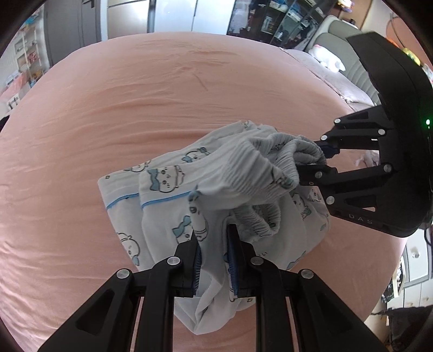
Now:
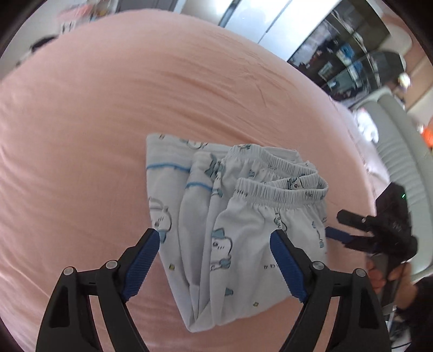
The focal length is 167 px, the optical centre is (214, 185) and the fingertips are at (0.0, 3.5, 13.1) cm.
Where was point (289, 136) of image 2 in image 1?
[238, 108]
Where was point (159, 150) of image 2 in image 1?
[109, 189]
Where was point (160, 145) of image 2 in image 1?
[109, 185]
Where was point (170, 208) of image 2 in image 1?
[133, 235]
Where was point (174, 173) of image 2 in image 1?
[127, 203]
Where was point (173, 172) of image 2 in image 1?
[126, 203]
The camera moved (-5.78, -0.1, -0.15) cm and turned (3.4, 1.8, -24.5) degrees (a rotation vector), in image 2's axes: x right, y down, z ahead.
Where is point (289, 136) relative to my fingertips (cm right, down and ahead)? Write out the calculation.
Match in image 1: (238, 108)
Lens distortion: too large to triangulate
Depth ~ 30.3 cm
Right of the camera ~ 15.2 cm
Down from the camera ~ -9.9 cm
Offset = (right, down, depth) - fingertips = (15.2, -9.9, 30.3) - (0.0, 3.5, 13.1) = (15.2, -13.4, 17.2) cm
Would closing now pinch that exact spot? no
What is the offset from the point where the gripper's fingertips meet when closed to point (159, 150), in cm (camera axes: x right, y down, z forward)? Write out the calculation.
Match in image 1: (109, 189)
Lens distortion: too large to triangulate
Depth ~ 15.9 cm
Right of the camera ~ -5.6 cm
Down from the camera ~ -3.5 cm
Offset = (right, down, depth) - fingertips = (-5.6, -3.5, 15.9) - (0.0, 3.5, 13.1) = (-5.6, -7.0, 2.8) cm
Would closing now pinch that exact spot? no
